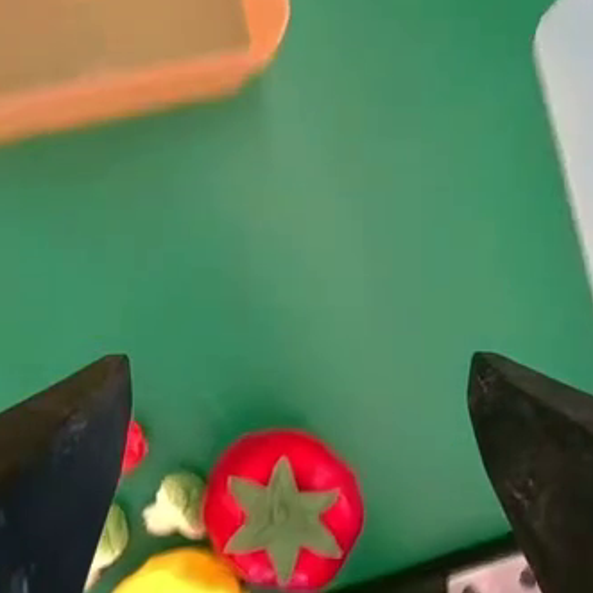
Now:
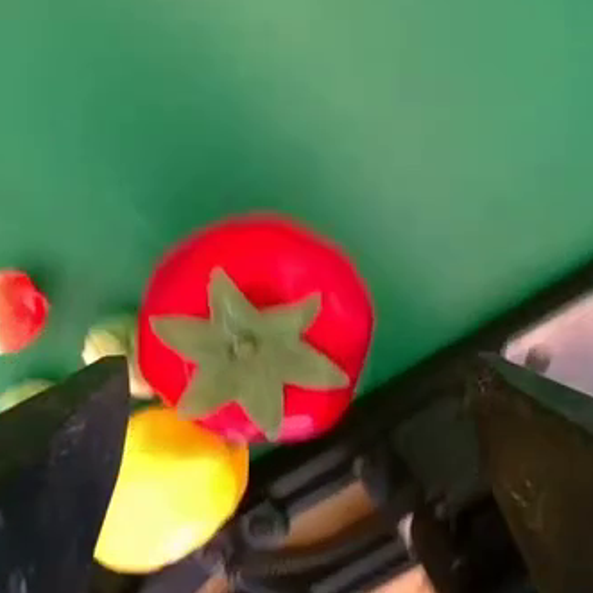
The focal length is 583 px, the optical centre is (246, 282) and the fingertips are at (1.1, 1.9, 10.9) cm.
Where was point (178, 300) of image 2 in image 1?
[247, 470]
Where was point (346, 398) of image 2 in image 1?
[336, 568]
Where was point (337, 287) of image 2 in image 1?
[347, 492]
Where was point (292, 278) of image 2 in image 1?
[323, 477]
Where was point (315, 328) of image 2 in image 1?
[329, 513]
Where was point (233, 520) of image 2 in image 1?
out of view
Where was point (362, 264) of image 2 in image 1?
[361, 483]
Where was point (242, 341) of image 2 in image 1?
[281, 509]
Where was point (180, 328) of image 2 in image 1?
[245, 489]
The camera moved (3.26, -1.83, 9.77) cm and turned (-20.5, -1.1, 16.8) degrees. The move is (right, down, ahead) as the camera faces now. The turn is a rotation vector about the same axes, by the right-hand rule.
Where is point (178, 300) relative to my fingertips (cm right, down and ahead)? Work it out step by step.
Same point in image 1: (247, 470)
Lens distortion: small
Without the rotation = (247, 470) rotated by (20.5, 1.1, -16.8) degrees = (280, 249)
Shift in x = 280 - 178 = 102 px
Pixels from centre = 280 - 246 = 34 px
Depth = (focal length · move right - pixels from centre · move ahead) / shift = (583 · 3.26 - 34 · 9.77) / 102 = (1900.58 - 332.18) / 102 = 1568.4 / 102 = 15.4 cm
Right of the camera = (x - centre x) · depth / focal length = (178 - 246) · 15.4 / 583 = -1.8 cm
Down from the camera = (y - centre y) · depth / focal length = (300 - 282) · 15.4 / 583 = 0.5 cm
Offset = (right, down, depth) - fingertips = (-1.8, 0.5, 15.4) - (1.1, 1.9, 10.9) = (-2.9, -1.4, 4.5) cm
Would closing now pinch that exact spot? no
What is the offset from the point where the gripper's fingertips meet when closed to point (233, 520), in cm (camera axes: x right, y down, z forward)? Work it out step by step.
Same point in image 1: out of view, so can't triangulate
Depth by eye ≈ 21.1 cm
Right of the camera = (x - centre x) · depth / focal length = (233 - 246) · 21.1 / 583 = -0.5 cm
Down from the camera = (y - centre y) · depth / focal length = (520 - 282) · 21.1 / 583 = 8.6 cm
Offset = (right, down, depth) - fingertips = (-0.5, 8.6, 21.1) - (1.1, 1.9, 10.9) = (-1.6, 6.7, 10.2) cm
Would closing now pinch that exact spot? no
